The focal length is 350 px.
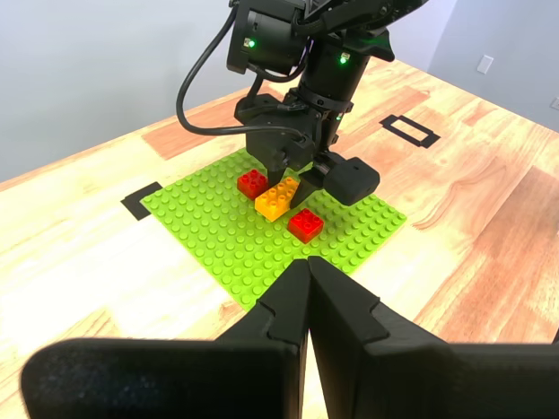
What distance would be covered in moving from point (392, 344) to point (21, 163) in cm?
118.0

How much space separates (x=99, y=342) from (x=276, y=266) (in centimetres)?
37.6

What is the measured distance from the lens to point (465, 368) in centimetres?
3.5

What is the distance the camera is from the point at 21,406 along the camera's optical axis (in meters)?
0.286

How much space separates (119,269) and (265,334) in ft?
1.207

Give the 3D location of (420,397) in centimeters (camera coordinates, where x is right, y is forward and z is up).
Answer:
(1.6, 4.1, -2.2)

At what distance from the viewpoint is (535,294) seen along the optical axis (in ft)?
1.378

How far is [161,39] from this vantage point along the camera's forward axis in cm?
105.2

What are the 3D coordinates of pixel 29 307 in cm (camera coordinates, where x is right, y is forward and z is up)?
(-24.7, 34.2, -9.7)

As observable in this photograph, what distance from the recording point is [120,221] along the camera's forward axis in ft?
1.399

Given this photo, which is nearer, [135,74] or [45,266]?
[45,266]

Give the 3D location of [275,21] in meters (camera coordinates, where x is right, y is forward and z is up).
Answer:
(-0.004, 0.308, 0.166)

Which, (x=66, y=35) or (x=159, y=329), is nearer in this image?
(x=159, y=329)

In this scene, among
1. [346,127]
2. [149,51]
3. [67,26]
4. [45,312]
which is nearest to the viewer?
[45,312]

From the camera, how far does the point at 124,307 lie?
0.353 metres

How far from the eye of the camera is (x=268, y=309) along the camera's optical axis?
7.0 cm

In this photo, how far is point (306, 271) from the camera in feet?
0.301

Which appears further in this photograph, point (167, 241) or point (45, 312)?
point (167, 241)

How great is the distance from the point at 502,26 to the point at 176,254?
96.12 inches

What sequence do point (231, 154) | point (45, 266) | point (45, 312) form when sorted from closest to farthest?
1. point (45, 312)
2. point (45, 266)
3. point (231, 154)

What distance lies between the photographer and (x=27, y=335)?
0.324 m

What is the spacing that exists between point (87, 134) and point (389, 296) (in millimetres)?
1018

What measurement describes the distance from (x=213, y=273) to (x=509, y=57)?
95.57 inches
